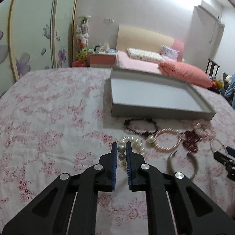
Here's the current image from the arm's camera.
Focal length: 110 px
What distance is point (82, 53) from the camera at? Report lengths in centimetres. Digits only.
172.4

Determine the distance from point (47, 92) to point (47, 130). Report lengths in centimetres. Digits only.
14.2

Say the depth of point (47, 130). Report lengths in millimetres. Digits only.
182

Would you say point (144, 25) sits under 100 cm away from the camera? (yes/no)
No

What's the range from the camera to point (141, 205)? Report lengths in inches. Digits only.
4.5

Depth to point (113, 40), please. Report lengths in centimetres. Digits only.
178.4

